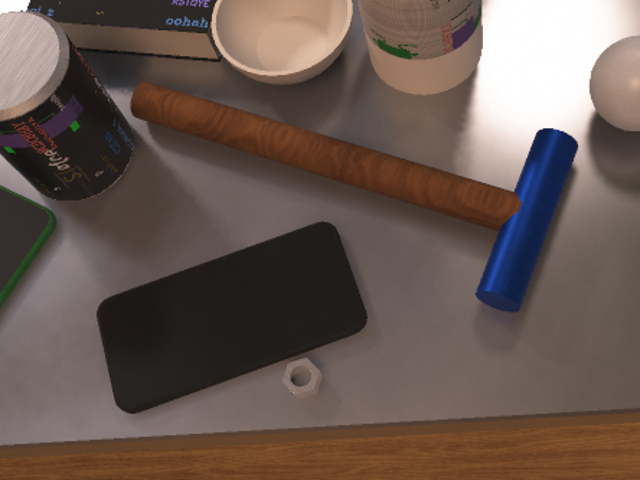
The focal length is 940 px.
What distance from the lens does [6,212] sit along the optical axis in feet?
2.01

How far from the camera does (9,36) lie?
1.767 ft

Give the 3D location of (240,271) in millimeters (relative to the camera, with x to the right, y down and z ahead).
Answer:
(-48, 19, 569)

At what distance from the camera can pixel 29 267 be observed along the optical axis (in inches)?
23.80

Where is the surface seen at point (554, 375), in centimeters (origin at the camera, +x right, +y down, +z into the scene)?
(13.1, 7.6, 51.8)

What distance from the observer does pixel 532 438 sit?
143.2 cm

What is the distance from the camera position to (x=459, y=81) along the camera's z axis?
60.1 cm

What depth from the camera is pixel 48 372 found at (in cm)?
57.3

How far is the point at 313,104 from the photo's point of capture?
61.7 cm

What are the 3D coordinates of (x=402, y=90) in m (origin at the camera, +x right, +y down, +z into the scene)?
(0.054, -0.098, 0.607)

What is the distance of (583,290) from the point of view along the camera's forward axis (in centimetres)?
53.5

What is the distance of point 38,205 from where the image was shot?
0.61m
